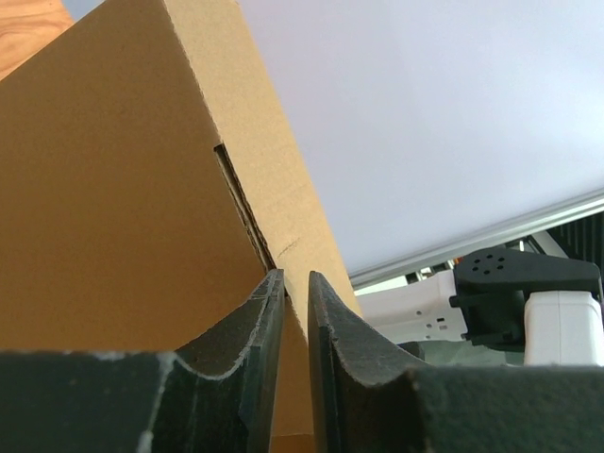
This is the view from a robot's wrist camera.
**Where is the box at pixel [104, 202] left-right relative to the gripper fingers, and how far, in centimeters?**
7.5 to the left

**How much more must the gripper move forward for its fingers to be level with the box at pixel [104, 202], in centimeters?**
3.0

